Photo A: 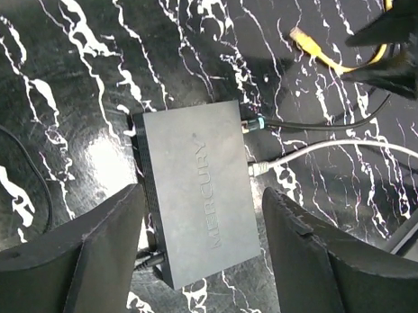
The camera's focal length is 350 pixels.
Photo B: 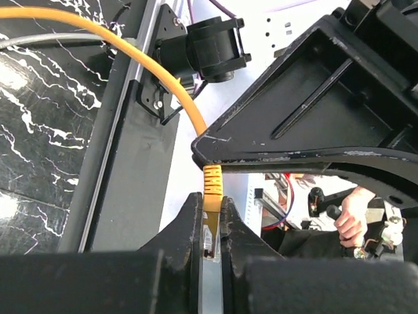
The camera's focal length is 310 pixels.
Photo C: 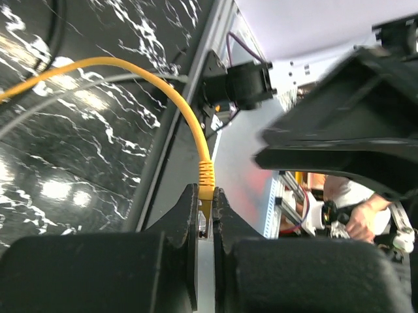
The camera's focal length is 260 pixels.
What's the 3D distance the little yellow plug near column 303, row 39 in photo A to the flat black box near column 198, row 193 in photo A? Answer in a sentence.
The Euclidean distance from the little yellow plug near column 303, row 39 in photo A to the flat black box near column 198, row 193 in photo A measures 229 mm.
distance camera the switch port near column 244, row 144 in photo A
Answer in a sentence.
Relative to the camera, the switch port near column 244, row 144 in photo A sits at a depth of 376 mm.
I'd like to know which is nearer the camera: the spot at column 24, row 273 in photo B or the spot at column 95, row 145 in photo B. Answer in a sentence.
Between the spot at column 24, row 273 in photo B and the spot at column 95, row 145 in photo B, the lens is nearest to the spot at column 24, row 273 in photo B.
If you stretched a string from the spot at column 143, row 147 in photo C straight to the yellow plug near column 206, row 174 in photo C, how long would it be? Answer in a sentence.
The actual distance between the spot at column 143, row 147 in photo C and the yellow plug near column 206, row 174 in photo C is close to 297 mm.
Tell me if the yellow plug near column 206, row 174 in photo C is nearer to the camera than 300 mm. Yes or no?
Yes
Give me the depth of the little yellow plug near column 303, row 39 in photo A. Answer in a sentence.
The camera depth at the little yellow plug near column 303, row 39 in photo A is 409 mm.
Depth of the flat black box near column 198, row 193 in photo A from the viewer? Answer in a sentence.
The estimated depth of the flat black box near column 198, row 193 in photo A from the camera is 320 mm.
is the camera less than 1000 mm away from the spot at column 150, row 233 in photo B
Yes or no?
Yes
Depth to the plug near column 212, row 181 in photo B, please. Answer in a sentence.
The camera is separated from the plug near column 212, row 181 in photo B by 134 mm.
